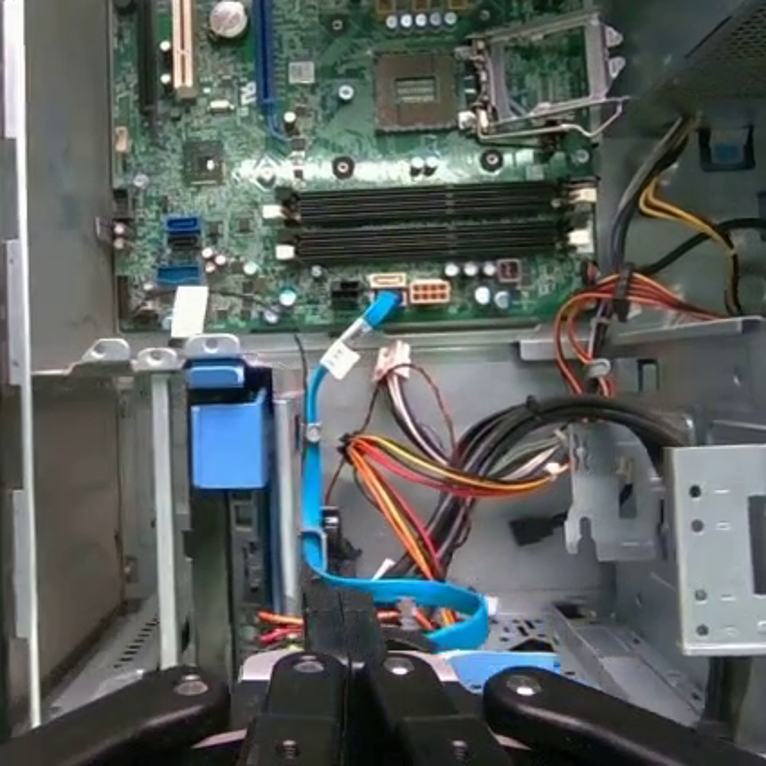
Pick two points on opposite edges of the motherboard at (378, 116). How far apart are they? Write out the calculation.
Real size ≈ 24.7 cm
Opposite edges: (112, 116), (606, 116)
Size in pixels = 606 − 112 = 494 px
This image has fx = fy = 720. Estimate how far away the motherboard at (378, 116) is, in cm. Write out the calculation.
Depth = focal length × real size / size in pixels = 720 × 24.7 / 494 = 36.0 cm
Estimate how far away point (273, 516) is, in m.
0.23
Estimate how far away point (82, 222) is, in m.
0.33
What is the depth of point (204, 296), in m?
0.31
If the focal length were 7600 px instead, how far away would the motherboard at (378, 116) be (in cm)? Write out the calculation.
Depth = focal length × real size / size in pixels = 7600 × 24.7 / 494 = 380.0 cm
